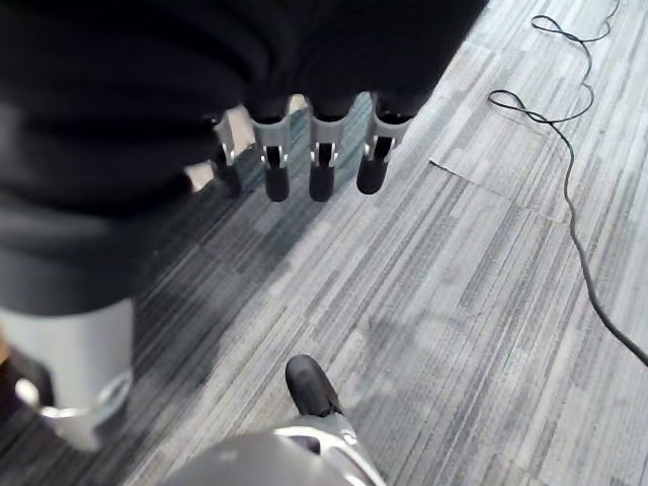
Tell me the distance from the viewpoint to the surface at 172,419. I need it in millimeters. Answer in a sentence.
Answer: From the viewpoint of this photo, the surface at 172,419 is 549 millimeters away.
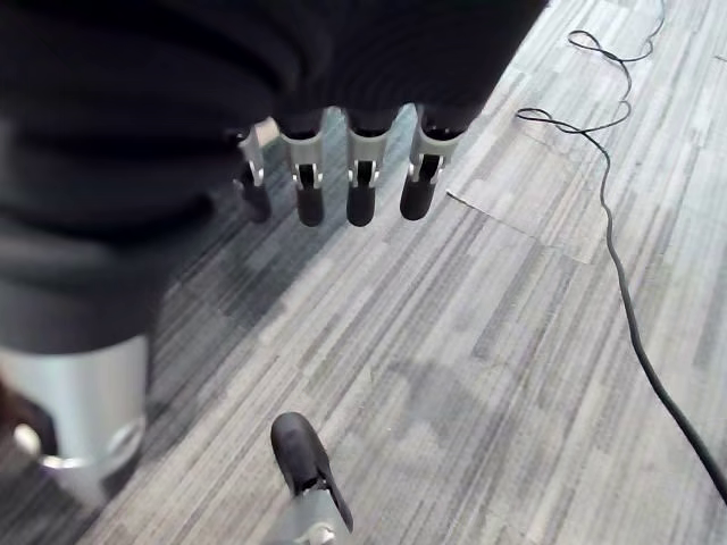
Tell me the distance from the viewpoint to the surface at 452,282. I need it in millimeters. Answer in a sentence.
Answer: From the viewpoint of this photo, the surface at 452,282 is 661 millimeters away.
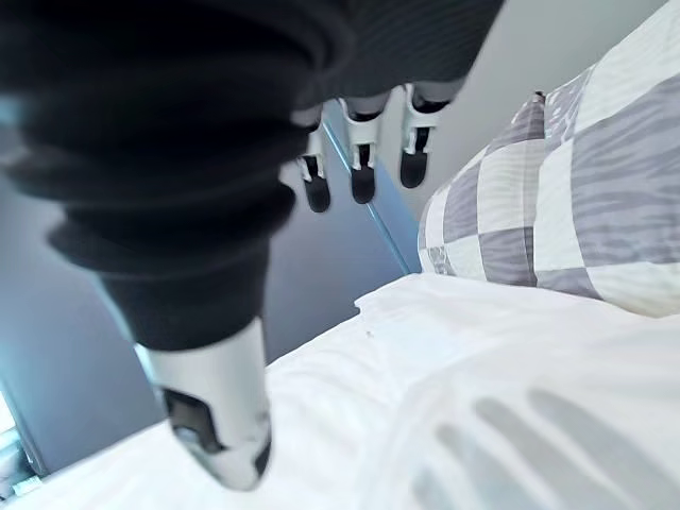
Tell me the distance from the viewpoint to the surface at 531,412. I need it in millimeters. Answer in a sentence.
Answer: From the viewpoint of this photo, the surface at 531,412 is 191 millimeters away.
